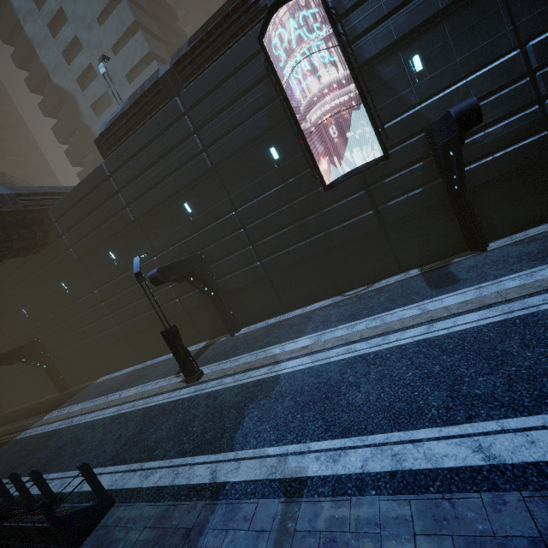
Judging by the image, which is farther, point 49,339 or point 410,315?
point 49,339

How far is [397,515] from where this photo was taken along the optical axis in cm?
359

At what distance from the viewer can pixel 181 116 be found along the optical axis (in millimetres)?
13352

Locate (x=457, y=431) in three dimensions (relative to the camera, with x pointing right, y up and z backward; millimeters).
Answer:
(2867, -2466, -4277)

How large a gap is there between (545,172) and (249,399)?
42.1 feet

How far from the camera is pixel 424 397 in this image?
17.0 ft

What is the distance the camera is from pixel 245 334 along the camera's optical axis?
14445 mm

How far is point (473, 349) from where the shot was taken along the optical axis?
228 inches

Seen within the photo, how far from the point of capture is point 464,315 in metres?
7.12

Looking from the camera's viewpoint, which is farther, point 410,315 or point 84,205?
point 84,205

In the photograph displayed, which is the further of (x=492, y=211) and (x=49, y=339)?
(x=49, y=339)

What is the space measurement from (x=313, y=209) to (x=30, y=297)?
76.3 ft

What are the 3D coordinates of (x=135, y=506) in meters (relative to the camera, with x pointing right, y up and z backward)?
(-3.04, -5.11, -6.03)

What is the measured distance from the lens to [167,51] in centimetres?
3011

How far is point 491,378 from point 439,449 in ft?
5.82

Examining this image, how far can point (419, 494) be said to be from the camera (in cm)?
371

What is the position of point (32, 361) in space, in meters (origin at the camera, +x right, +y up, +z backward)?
(-18.97, -6.91, -21.56)

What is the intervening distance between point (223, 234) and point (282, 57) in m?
8.00

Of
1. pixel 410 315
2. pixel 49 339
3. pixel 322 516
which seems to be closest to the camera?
pixel 322 516

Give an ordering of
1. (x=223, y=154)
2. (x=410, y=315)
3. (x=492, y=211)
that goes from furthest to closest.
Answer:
(x=223, y=154)
(x=492, y=211)
(x=410, y=315)

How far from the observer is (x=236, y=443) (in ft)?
21.1

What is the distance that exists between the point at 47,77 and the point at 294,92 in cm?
3785

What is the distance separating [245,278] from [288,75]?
30.5 feet
